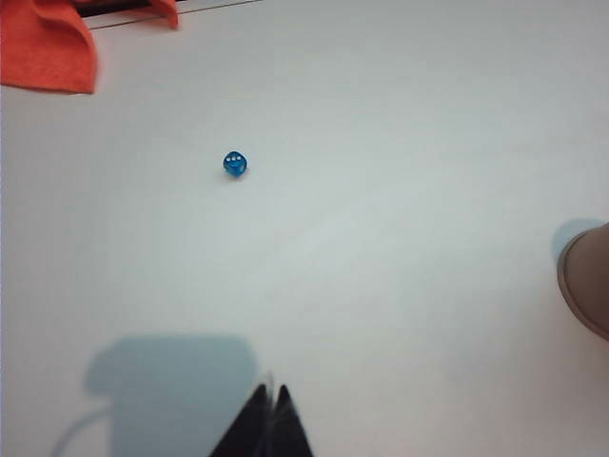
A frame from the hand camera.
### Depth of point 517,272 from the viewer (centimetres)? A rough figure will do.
26

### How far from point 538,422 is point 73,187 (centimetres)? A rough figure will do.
30

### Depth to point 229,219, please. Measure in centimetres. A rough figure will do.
27

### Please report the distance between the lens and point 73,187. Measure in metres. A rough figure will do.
0.28

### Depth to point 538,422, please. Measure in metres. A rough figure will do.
0.23

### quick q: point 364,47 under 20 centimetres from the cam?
No

